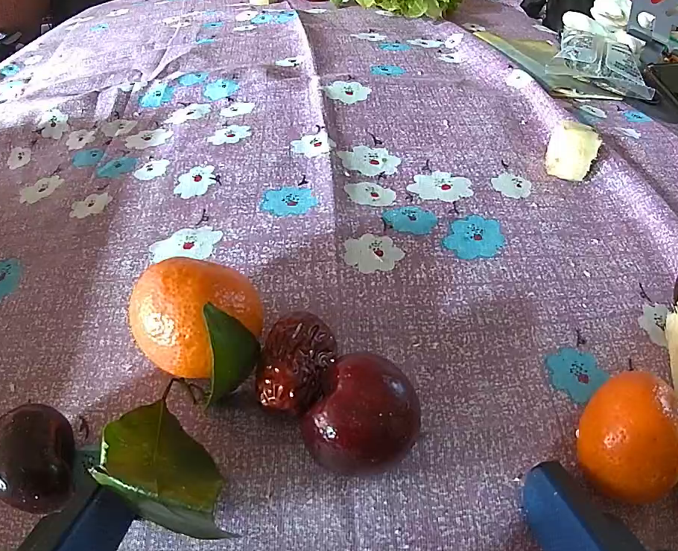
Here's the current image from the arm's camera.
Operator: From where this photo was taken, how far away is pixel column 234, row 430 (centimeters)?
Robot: Around 11.4 cm
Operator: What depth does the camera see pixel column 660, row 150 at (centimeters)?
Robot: Around 22.1 cm
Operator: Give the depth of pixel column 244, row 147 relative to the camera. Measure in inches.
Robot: Around 8.0 in
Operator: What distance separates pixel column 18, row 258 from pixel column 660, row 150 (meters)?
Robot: Around 0.340 m
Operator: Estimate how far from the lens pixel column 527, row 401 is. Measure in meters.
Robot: Around 0.120 m
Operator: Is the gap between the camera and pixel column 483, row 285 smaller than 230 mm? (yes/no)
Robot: Yes
